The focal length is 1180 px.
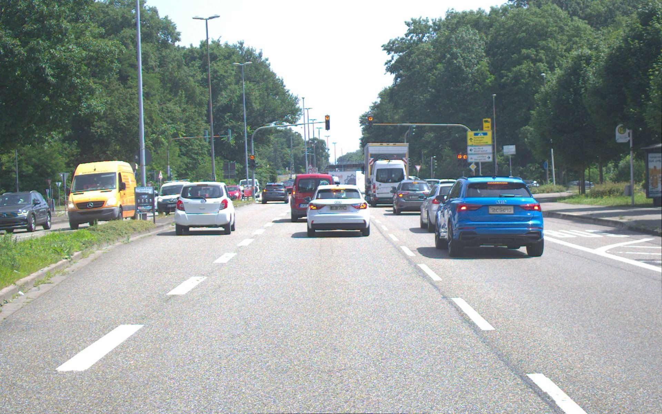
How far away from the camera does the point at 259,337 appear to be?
11.4 meters

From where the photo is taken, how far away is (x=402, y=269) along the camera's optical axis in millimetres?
19703

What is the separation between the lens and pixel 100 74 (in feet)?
224

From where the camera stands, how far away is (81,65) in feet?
200

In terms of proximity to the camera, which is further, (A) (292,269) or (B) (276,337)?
(A) (292,269)

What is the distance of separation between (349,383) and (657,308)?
614 cm

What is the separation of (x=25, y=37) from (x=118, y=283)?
142ft

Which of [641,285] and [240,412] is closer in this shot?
[240,412]

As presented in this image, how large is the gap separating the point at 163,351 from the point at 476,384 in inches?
120

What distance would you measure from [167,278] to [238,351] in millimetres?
8051

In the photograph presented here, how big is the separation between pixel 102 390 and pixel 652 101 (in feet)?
138

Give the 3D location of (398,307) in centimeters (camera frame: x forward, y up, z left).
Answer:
(1406, -124, -83)

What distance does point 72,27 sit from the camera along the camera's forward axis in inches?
2340

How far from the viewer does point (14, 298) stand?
1507 cm

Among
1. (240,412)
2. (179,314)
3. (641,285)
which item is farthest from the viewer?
(641,285)

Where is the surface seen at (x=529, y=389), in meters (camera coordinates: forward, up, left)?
(8.61, -1.35, -1.46)

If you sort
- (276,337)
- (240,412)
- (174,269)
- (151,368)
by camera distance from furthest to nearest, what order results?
(174,269) → (276,337) → (151,368) → (240,412)

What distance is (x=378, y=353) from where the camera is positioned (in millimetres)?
10378

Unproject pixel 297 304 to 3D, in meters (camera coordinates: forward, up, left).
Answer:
(14.40, -1.23, 0.38)

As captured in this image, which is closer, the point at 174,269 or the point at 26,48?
the point at 174,269

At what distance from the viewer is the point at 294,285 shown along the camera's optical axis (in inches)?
670

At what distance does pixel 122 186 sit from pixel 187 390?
38349 millimetres

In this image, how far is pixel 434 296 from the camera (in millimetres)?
15388
